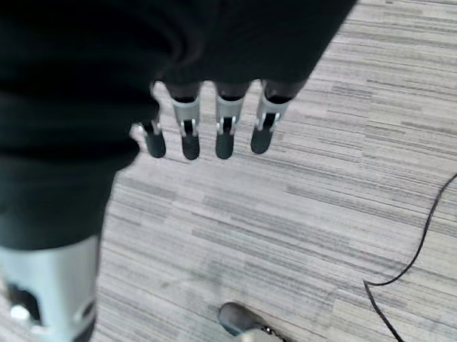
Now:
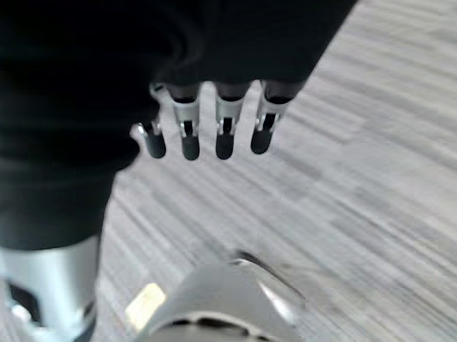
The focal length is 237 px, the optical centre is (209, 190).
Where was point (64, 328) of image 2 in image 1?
on the gripper
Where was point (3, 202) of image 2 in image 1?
on the gripper
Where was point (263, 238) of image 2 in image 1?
[137, 276]
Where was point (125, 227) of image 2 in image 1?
[3, 318]
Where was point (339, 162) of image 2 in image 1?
[182, 188]
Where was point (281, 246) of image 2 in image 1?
[154, 277]
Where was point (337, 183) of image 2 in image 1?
[185, 206]
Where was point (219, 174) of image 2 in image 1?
hidden
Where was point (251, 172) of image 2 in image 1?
[115, 219]
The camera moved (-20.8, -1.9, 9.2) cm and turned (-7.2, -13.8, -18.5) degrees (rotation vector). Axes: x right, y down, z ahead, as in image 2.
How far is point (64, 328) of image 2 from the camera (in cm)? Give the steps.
In image 1: it moves with the camera, so can't triangulate
Estimated depth ~ 7.4 cm
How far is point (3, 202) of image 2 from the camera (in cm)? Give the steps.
In image 1: it moves with the camera, so can't triangulate
Estimated depth ~ 5.9 cm
